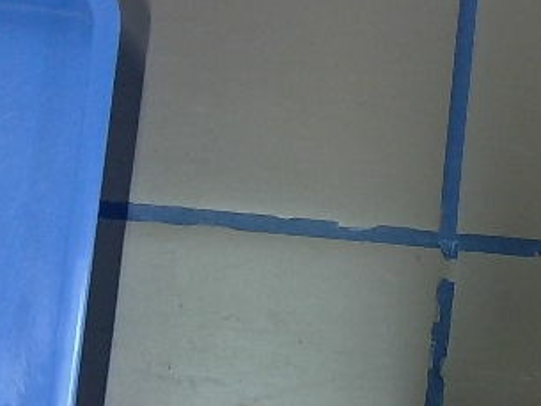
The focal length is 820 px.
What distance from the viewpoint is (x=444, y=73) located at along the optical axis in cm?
45.5

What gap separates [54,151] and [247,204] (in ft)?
0.365

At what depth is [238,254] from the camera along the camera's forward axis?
46.9cm

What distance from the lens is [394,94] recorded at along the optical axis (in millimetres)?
459

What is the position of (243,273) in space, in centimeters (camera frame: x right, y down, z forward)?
(-1.5, 4.0, 46.8)

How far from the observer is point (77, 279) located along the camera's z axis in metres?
0.457

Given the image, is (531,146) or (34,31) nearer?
(531,146)

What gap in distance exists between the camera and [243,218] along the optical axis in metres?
0.469

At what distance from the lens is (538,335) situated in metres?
0.441

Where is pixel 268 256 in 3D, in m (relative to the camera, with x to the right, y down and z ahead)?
(-0.001, 0.030, 0.466)

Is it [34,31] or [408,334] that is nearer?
[408,334]

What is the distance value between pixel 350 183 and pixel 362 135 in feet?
0.091

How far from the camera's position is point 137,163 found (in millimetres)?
479

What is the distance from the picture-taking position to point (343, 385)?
0.457 m

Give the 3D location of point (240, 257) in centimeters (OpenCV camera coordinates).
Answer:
(-1.7, 3.1, 46.9)

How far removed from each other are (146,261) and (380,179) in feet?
0.459

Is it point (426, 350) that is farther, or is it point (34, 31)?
point (34, 31)

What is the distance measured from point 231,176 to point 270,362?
0.352 feet

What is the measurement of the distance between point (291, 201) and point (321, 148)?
0.034 metres

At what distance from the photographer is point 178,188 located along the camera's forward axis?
475mm

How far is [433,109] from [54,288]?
23.6cm
